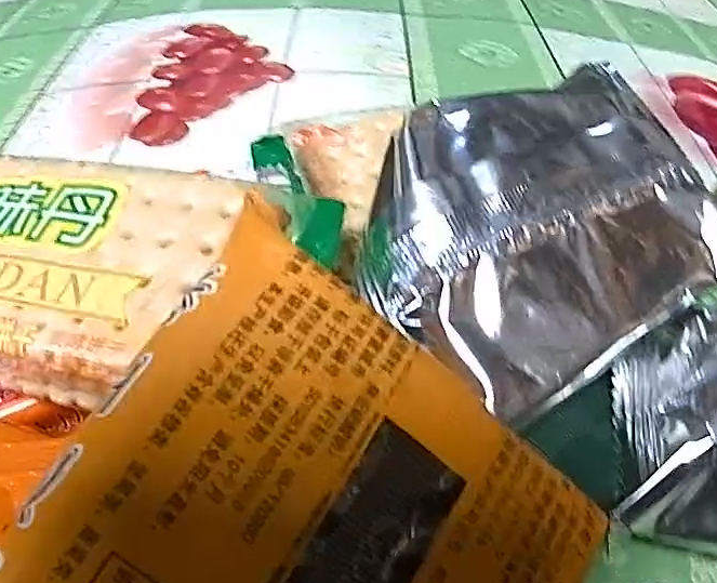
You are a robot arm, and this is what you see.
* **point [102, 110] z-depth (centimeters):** 22.0
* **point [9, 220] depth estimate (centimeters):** 11.6
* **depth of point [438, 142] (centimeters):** 13.0
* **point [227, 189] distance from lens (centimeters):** 12.2
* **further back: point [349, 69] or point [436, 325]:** point [349, 69]
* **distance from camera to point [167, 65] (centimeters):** 24.2
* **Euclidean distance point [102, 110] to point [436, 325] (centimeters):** 16.3
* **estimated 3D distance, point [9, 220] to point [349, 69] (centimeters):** 15.3
